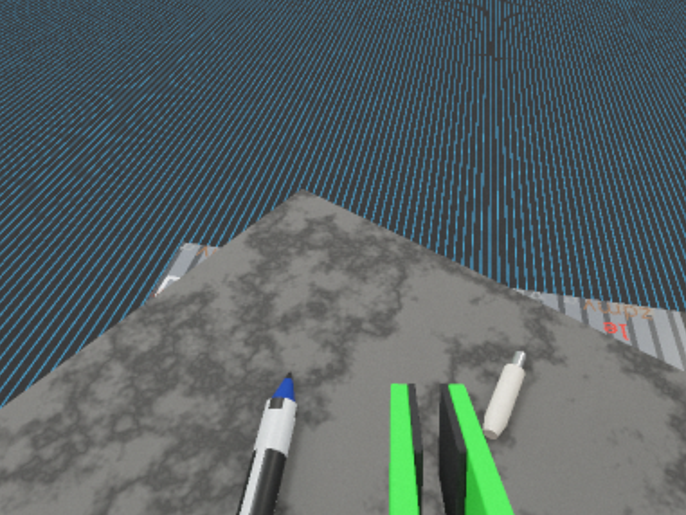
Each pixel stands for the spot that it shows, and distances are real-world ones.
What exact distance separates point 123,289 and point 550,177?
1.417 meters

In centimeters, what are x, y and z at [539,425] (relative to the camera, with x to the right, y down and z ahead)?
(8.5, 7.3, 22.7)

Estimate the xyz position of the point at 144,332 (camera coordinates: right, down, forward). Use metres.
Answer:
(-0.092, 0.035, 0.266)

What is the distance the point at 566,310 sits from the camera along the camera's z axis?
0.274 metres

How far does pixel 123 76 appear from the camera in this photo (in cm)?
237.1

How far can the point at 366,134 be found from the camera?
207.7cm

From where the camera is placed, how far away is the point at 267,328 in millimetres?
267

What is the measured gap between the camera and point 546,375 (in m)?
0.246

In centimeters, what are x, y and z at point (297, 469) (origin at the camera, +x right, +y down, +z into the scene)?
(-1.7, 8.3, 21.6)

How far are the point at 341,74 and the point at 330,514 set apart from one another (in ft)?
7.883

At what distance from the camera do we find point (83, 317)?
1.432m

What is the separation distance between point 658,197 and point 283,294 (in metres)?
1.912

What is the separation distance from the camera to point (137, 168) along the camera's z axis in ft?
6.230

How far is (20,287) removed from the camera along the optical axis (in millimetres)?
1509

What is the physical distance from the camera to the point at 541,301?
0.279m
